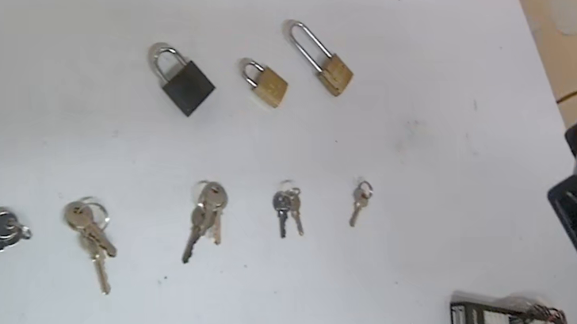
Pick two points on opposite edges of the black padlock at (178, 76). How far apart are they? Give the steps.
True span: about 5.4 cm
Edge pixels: (152, 48), (201, 101)
Apparent span = sqrt((201 - 152)^2 + (101 - 48)^2) = 72 px
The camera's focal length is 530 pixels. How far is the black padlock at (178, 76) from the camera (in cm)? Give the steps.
Depth = focal length * true span / apparent span = 530 * 5.4 / 72 = 39.8 cm
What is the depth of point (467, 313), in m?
0.461
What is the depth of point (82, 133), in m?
0.355
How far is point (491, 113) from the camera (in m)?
0.599
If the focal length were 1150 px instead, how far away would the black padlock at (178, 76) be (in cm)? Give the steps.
Depth = focal length * true span / apparent span = 1150 * 5.4 / 72 = 86.2 cm
